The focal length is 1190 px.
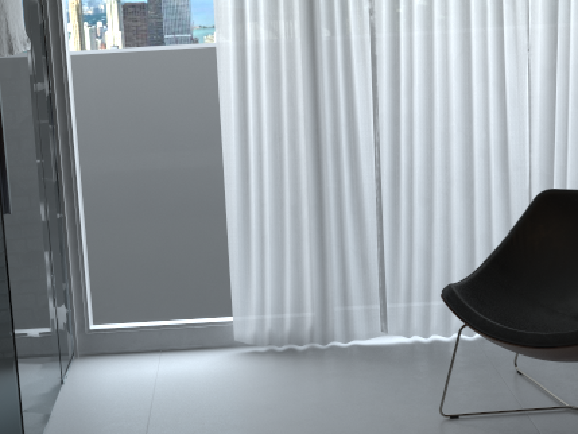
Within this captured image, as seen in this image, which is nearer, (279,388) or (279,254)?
(279,388)

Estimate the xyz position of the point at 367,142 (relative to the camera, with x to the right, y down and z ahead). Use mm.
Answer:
(309, -297, 4735)

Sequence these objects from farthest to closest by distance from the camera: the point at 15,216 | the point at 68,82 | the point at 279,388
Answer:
the point at 68,82
the point at 279,388
the point at 15,216

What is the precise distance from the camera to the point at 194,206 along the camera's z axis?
4.88 metres

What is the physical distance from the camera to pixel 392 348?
15.8ft

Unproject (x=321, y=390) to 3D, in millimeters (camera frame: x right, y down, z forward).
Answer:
(118, 636, 4378)

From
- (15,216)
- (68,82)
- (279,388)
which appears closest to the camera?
(15,216)

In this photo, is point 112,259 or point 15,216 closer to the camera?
point 15,216

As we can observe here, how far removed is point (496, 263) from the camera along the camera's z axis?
4235mm

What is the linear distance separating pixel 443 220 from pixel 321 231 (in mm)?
498

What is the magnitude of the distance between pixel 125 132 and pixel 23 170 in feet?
2.88

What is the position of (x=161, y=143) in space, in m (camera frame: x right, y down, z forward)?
(-0.52, -0.30, 4.82)

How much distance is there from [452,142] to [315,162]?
21.8 inches

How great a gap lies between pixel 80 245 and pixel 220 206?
59cm

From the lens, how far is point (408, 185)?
4767mm

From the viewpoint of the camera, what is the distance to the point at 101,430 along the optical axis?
13.4ft

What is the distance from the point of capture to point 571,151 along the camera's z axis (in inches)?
190

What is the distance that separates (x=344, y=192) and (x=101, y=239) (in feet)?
3.33

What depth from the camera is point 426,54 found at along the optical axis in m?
4.65

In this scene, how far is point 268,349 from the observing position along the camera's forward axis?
192 inches

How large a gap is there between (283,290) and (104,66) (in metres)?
1.15

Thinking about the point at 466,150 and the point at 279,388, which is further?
the point at 466,150

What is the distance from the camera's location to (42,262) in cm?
426
